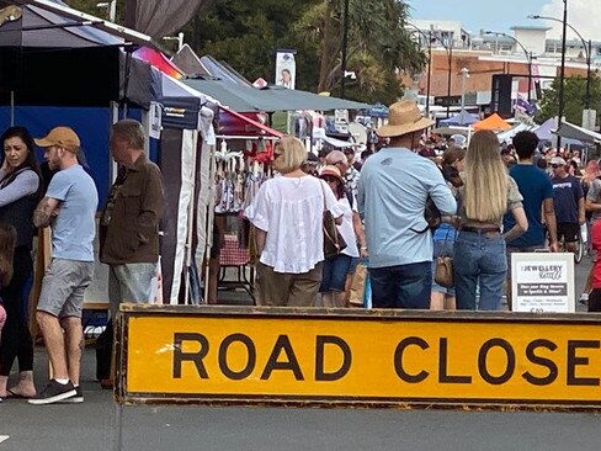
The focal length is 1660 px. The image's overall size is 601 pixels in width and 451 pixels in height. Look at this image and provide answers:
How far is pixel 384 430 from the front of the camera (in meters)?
10.0

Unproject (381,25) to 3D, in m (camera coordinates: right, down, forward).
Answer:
(3.30, -8.19, 67.89)

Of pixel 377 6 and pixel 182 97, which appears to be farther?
pixel 377 6

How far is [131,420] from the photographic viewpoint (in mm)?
10224

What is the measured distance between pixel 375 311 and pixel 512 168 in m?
6.20

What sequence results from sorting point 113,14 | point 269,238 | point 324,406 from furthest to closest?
point 113,14 > point 269,238 > point 324,406

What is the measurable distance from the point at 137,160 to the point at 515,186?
8.61 feet

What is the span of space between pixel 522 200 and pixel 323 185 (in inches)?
60.7

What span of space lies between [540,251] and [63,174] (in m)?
4.14

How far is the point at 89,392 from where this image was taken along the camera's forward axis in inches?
458

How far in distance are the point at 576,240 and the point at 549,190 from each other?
1106cm

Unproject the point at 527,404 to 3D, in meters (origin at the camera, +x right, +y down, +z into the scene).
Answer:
(0.99, 0.78, 7.18)

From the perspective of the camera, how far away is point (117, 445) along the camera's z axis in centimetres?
727

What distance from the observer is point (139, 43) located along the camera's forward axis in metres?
11.3

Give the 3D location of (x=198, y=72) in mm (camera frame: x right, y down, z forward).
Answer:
(-1362, -2056, 22279)

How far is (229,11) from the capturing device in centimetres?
6272

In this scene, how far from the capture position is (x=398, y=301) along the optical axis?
10.1 meters

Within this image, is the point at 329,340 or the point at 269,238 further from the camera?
the point at 269,238

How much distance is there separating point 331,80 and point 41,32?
165 feet

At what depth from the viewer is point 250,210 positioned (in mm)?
11805

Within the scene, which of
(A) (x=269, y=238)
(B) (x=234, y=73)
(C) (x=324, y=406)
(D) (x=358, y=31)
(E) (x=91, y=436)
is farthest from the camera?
(D) (x=358, y=31)

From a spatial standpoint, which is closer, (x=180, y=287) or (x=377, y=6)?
(x=180, y=287)

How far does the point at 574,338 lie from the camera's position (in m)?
7.18
